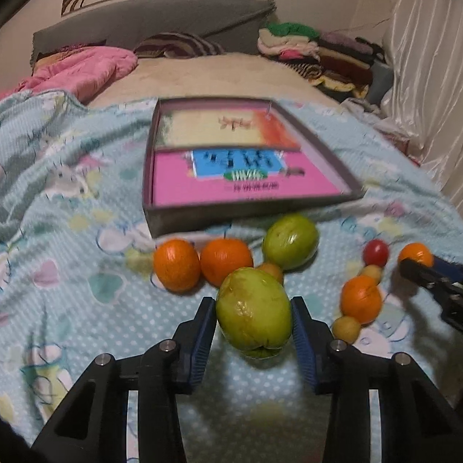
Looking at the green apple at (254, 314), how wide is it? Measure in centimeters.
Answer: Around 3.7 cm, I'd say.
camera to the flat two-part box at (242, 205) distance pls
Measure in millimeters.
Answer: Close to 183 mm.
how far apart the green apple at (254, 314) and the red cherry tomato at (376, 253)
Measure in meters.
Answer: That's roughly 0.155 m.
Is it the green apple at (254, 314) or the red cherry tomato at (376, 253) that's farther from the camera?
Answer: I'd go with the red cherry tomato.
